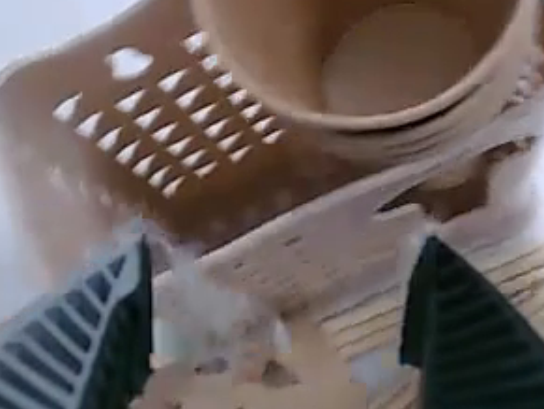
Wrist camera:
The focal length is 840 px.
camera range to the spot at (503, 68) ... 18.4 cm
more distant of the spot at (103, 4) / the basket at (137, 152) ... the spot at (103, 4)
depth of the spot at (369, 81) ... 24.2 cm
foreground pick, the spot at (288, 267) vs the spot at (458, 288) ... the spot at (458, 288)
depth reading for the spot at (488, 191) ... 27.0 cm
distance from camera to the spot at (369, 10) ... 24.6 cm
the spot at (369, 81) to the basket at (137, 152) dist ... 8.8 cm
